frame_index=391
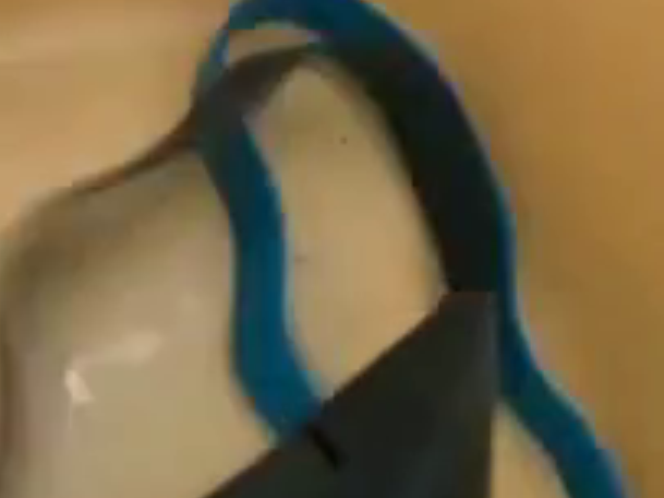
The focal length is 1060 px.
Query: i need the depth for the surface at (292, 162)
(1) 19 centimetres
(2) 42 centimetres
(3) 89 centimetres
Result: (1)
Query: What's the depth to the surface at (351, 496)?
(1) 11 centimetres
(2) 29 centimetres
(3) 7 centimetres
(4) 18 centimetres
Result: (3)
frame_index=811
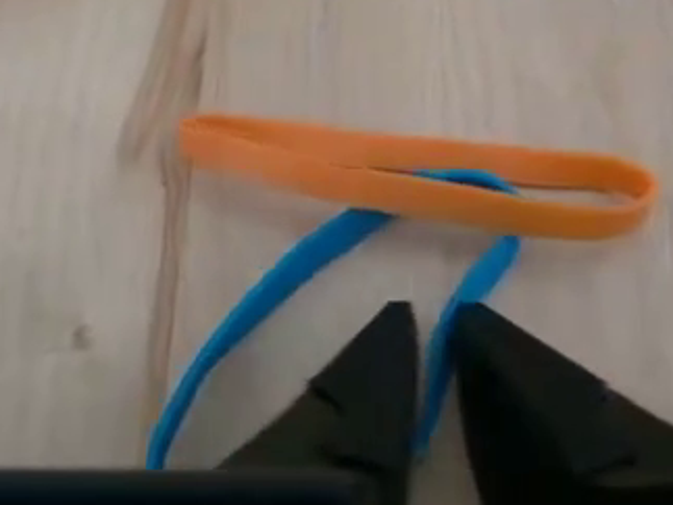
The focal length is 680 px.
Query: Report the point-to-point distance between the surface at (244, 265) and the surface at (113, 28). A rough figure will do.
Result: 4 centimetres
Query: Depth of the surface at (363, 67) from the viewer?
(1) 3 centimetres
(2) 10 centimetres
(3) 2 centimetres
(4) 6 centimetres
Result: (2)
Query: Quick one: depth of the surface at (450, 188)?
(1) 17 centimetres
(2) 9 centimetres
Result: (2)
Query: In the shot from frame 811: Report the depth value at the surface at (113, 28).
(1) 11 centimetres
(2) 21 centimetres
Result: (1)
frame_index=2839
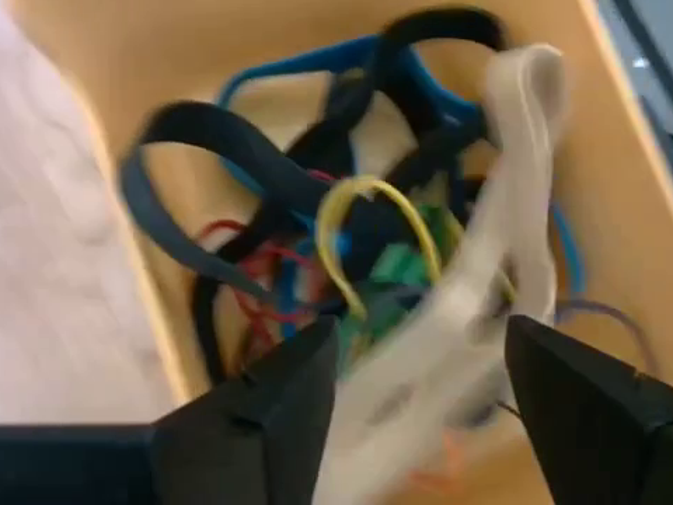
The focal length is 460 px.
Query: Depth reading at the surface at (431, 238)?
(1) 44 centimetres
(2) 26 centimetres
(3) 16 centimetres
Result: (3)
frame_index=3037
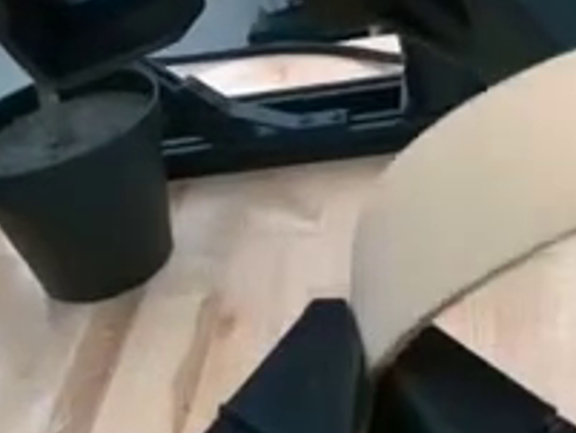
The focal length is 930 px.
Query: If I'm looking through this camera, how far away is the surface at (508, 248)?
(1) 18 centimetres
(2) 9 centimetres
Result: (2)
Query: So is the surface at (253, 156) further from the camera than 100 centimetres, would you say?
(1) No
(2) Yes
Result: (1)
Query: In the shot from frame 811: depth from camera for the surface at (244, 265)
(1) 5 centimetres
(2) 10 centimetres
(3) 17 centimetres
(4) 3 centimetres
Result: (2)
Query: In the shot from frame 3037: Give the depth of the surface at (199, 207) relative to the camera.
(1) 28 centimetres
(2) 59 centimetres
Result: (2)
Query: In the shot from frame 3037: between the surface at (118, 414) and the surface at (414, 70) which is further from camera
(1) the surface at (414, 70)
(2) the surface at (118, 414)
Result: (1)
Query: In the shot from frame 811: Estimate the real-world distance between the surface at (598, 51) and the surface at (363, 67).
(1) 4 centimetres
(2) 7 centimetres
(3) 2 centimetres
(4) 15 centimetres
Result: (1)
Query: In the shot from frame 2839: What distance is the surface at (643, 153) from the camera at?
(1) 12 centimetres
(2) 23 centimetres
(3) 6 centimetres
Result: (1)
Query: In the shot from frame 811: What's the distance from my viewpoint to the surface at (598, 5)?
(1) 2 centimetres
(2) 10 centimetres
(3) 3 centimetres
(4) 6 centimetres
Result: (2)
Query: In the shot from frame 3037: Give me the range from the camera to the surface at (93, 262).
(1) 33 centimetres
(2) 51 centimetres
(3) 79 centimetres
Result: (2)
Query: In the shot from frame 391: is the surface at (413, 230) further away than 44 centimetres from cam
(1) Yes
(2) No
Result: (2)
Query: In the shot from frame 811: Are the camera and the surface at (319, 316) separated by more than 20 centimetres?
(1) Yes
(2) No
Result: (2)
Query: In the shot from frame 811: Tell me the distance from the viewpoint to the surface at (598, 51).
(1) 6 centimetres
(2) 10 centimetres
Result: (2)
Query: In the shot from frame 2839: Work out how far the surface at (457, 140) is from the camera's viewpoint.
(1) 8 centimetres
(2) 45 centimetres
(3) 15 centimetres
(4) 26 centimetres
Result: (3)
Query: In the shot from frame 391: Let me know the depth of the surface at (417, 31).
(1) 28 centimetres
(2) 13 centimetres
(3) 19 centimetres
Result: (3)
